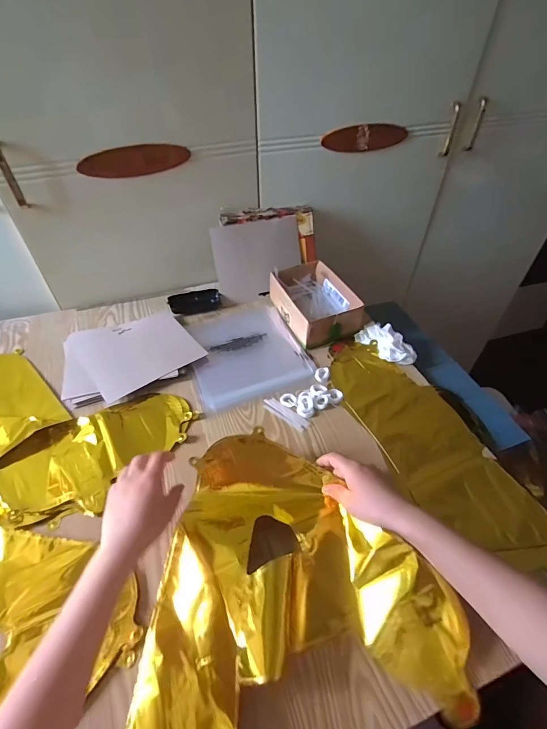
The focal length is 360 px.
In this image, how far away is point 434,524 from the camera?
379 mm

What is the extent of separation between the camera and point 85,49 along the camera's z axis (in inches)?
22.99

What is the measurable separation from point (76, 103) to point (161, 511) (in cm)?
68.2

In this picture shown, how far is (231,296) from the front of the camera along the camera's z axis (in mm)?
812

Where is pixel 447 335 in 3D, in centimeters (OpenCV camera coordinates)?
(65.5, -10.8, 136.6)

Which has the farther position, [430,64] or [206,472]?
[430,64]

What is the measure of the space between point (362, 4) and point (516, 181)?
2.481ft

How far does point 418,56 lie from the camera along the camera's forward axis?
0.78 metres

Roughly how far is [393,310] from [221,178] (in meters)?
0.45

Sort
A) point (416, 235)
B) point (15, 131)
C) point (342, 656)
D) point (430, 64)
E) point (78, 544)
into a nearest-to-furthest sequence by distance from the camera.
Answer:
1. point (342, 656)
2. point (78, 544)
3. point (15, 131)
4. point (430, 64)
5. point (416, 235)

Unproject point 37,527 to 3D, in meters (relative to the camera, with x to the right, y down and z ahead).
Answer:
(-0.312, 0.215, 0.478)

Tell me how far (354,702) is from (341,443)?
29.9 cm

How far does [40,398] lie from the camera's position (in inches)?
24.60

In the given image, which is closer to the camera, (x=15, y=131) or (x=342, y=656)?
(x=342, y=656)

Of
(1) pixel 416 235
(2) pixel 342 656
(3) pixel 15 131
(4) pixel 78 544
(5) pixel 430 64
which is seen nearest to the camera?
(2) pixel 342 656

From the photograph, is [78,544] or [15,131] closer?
[78,544]

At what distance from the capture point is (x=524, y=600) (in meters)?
0.34

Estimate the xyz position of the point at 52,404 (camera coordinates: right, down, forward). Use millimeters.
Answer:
(-374, 69, 613)

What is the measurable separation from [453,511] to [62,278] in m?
0.82

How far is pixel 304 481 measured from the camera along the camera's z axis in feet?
1.57

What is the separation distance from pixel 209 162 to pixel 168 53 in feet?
0.56

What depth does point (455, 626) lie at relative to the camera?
15.18 inches

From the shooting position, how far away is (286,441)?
0.57 metres
